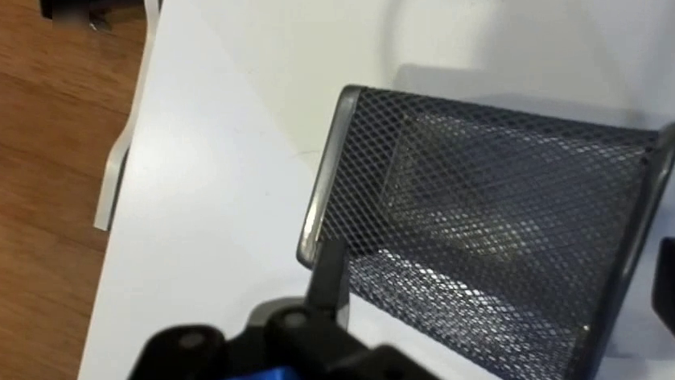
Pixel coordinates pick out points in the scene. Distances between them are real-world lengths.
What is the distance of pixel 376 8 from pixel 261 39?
58 mm

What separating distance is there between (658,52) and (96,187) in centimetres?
113.5

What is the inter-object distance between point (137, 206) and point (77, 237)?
3.269ft

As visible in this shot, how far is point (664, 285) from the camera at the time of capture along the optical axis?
0.150 m

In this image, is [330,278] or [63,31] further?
[63,31]

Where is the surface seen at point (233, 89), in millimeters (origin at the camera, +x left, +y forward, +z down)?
(50, 294, -49)

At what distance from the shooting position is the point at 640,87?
237 millimetres

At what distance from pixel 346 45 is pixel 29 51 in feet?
3.711

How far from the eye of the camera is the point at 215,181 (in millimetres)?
301

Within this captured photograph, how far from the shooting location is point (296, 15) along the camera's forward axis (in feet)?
0.919

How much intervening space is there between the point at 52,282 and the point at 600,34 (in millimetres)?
1245

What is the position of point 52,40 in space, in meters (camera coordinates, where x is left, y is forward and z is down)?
(0.541, 1.193, -0.285)

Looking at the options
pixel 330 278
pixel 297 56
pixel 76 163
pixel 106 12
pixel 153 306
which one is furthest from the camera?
pixel 76 163

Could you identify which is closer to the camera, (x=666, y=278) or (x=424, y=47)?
(x=666, y=278)

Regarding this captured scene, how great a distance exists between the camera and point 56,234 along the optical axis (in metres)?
1.236

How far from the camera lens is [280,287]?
294 millimetres

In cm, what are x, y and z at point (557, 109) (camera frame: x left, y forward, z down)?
(-9.5, 24.7, -3.5)

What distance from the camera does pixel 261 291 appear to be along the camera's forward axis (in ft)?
0.975

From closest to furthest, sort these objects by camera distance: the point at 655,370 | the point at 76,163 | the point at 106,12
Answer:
1. the point at 655,370
2. the point at 106,12
3. the point at 76,163

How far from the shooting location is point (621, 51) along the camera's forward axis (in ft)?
0.780

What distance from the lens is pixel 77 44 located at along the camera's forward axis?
1177 millimetres

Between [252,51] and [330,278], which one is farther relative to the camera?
[252,51]

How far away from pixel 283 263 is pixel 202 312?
5.3 centimetres
